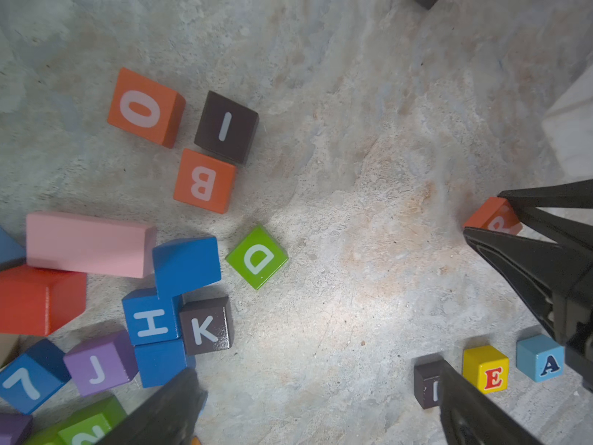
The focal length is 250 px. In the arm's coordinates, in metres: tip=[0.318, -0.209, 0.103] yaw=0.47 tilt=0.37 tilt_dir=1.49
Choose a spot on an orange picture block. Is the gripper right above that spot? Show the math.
Orange picture block: at (205, 177)
Spot straight below the gripper: (296, 287)
Error right in the image ~ -0.054 m
Error up in the image ~ 0.073 m
Image right, in the arm's axes = (cos(yaw), sin(yaw)) = (cos(0.47), sin(0.47)) = (0.892, 0.453)
Image up, in the arm's axes = (-sin(yaw), cos(yaw)) = (-0.453, 0.892)
Move = error right * image right + error up * image up = -0.054 * (0.892, 0.453) + 0.073 * (-0.453, 0.892) = (-0.081, 0.041) m
Goal = tip + move = (0.318, -0.209) + (-0.081, 0.041) = (0.237, -0.168) m
Length of the move = sqrt((-0.081)**2 + 0.041**2) = 0.091 m
Lined up (within 0.02 m)? 0.091 >= 0.02, so no
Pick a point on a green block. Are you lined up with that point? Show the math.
Green block: at (257, 257)
Spot straight below the gripper: (296, 287)
Error right in the image ~ -0.026 m
Error up in the image ~ 0.027 m
Image right, in the arm's axes = (cos(yaw), sin(yaw)) = (cos(0.47), sin(0.47)) = (0.892, 0.453)
Image up, in the arm's axes = (-sin(yaw), cos(yaw)) = (-0.453, 0.892)
Move = error right * image right + error up * image up = -0.026 * (0.892, 0.453) + 0.027 * (-0.453, 0.892) = (-0.035, 0.012) m
Goal = tip + move = (0.318, -0.209) + (-0.035, 0.012) = (0.283, -0.197) m
Length of the move = sqrt((-0.035)**2 + 0.012**2) = 0.037 m
Lined up (within 0.02 m)? 0.037 >= 0.02, so no
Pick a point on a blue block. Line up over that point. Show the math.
Blue block: at (539, 353)
Spot straight below the gripper: (296, 287)
Error right in the image ~ 0.207 m
Error up in the image ~ -0.065 m
Image right, in the arm's axes = (cos(yaw), sin(yaw)) = (cos(0.47), sin(0.47)) = (0.892, 0.453)
Image up, in the arm's axes = (-sin(yaw), cos(yaw)) = (-0.453, 0.892)
Move = error right * image right + error up * image up = 0.207 * (0.892, 0.453) + (-0.065) * (-0.453, 0.892) = (0.214, 0.036) m
Goal = tip + move = (0.318, -0.209) + (0.214, 0.036) = (0.532, -0.173) m
Length of the move = sqrt(0.214**2 + 0.036**2) = 0.217 m
Already lined up (within 0.02 m)? 0.217 >= 0.02, so no
